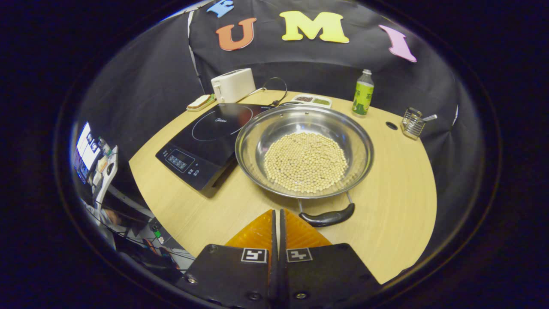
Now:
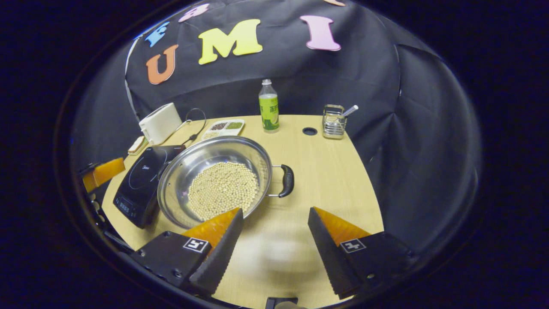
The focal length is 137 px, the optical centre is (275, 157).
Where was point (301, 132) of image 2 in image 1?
[385, 125]
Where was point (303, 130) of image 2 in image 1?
[386, 123]
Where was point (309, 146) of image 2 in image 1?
[390, 138]
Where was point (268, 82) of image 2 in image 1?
[369, 72]
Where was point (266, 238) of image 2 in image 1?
[366, 214]
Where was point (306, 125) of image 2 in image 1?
[387, 119]
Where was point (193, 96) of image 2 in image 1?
[272, 67]
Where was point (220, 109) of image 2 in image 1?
[300, 85]
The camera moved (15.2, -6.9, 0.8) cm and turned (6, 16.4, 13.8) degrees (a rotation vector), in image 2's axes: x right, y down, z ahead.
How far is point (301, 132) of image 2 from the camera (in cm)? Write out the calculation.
Same point in image 1: (385, 125)
Lens distortion: too large to triangulate
Estimated depth ≈ 49.0 cm
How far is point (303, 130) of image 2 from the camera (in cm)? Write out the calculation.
Same point in image 1: (386, 123)
Lens distortion: too large to triangulate
Estimated depth ≈ 50.1 cm
